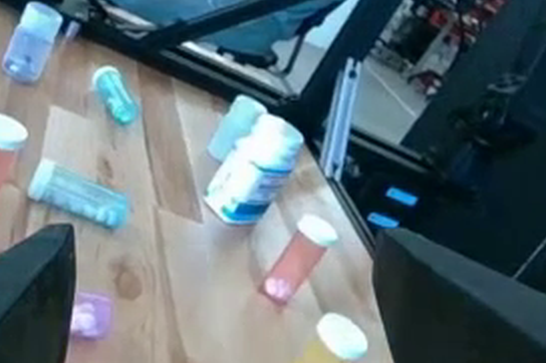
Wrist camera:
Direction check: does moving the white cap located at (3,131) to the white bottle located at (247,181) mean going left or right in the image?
right
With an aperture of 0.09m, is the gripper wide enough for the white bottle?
yes
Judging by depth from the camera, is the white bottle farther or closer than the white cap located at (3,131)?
farther
